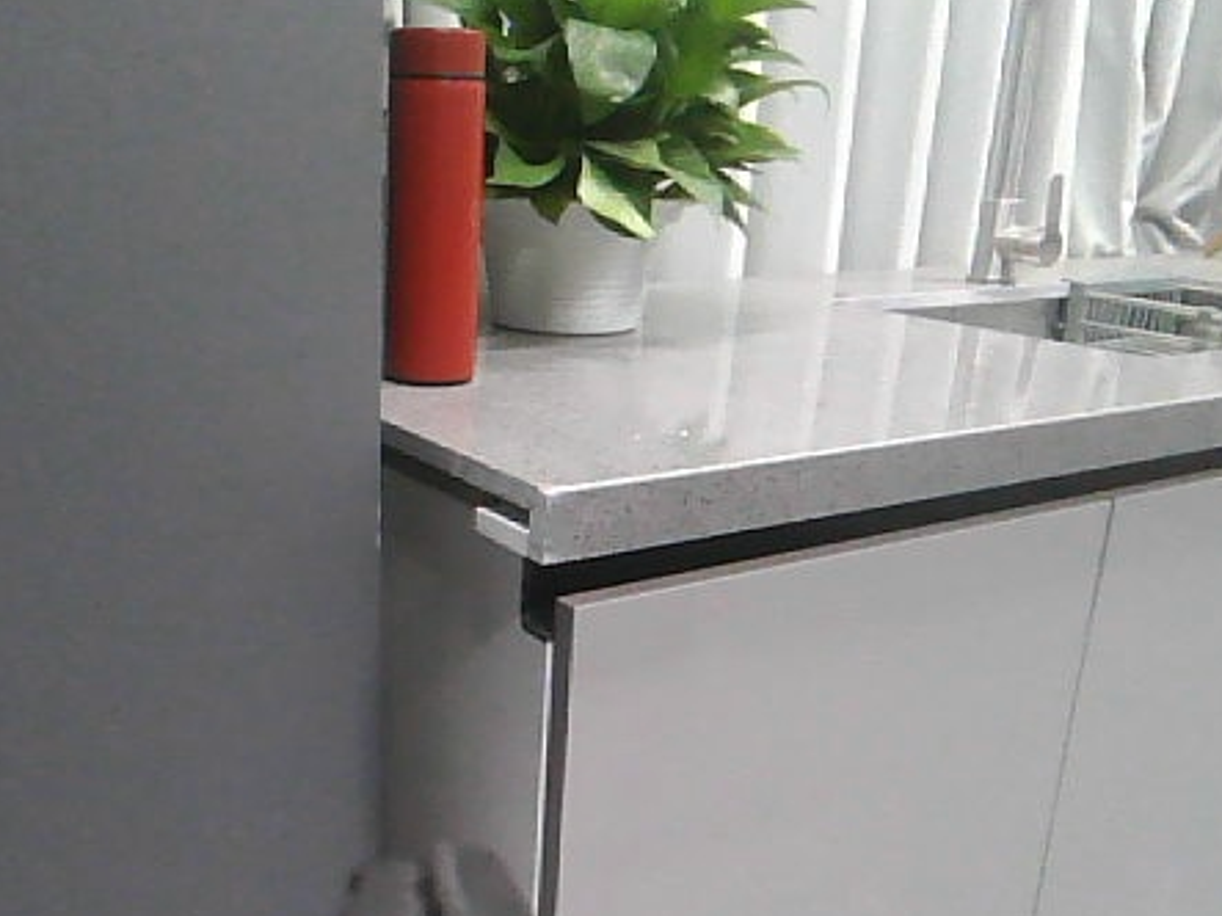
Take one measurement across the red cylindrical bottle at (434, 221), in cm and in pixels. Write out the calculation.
Real size ≈ 23.5 cm
Opposite edges: (431, 382), (438, 29)
Size in the image = √((438 − 431)² + (382 − 29)²) = 353 px
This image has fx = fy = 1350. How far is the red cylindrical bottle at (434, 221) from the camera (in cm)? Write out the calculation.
Depth = focal length × real size / size in the image = 1350 × 23.5 / 353 = 89.9 cm
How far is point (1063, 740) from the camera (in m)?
1.110
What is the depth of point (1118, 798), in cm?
118.3
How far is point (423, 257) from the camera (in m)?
0.946
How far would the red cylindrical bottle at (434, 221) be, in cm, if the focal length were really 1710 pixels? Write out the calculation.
Depth = focal length × real size / size in the image = 1710 × 23.5 / 353 = 113.8 cm
